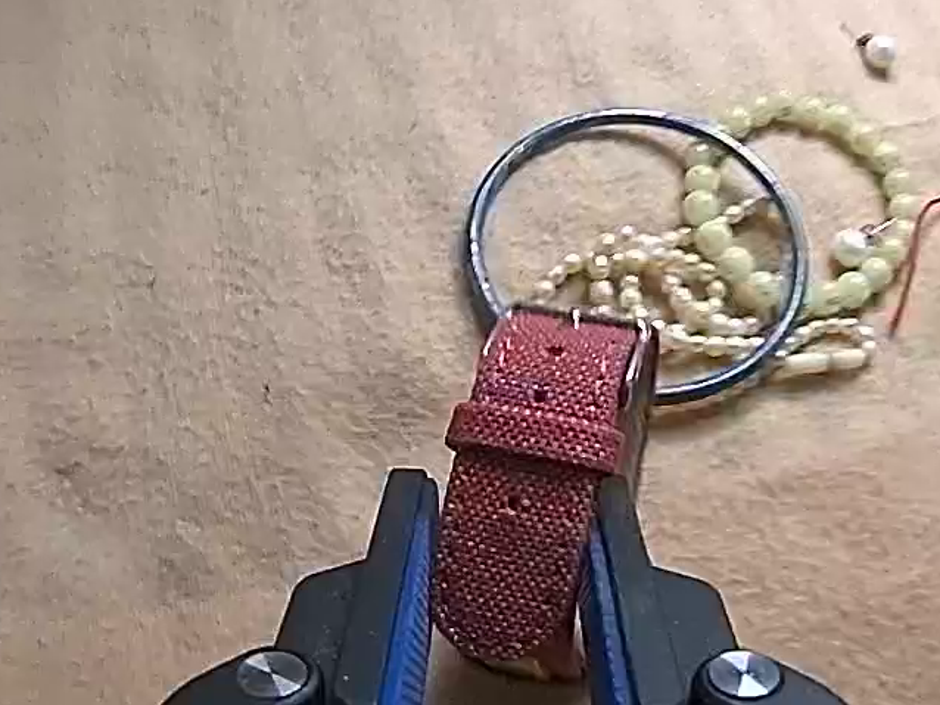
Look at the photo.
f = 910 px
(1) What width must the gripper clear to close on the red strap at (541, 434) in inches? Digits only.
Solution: 0.7
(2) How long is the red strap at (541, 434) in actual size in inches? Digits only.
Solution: 1.7
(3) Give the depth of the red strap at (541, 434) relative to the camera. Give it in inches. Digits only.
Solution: 4.0
